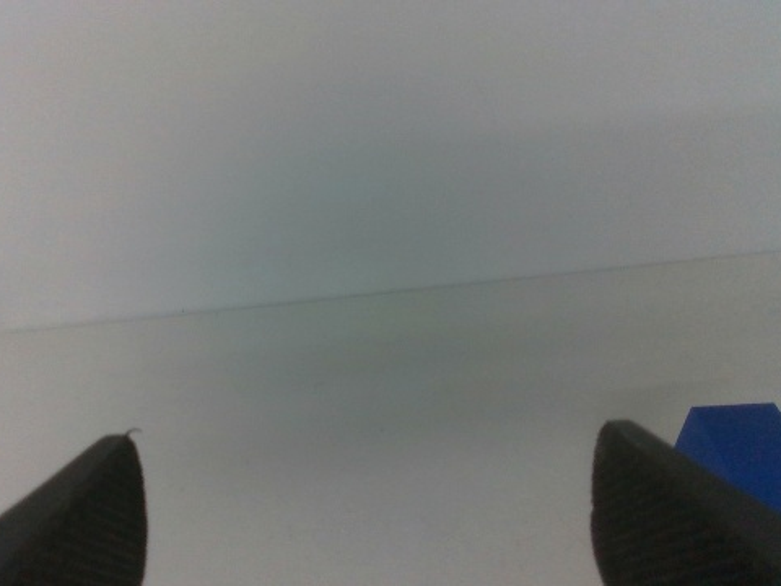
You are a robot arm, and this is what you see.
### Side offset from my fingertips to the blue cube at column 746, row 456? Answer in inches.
8.7 inches right, roughly.

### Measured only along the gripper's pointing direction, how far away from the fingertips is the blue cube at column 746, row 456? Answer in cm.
Roughly 25.4 centimetres.

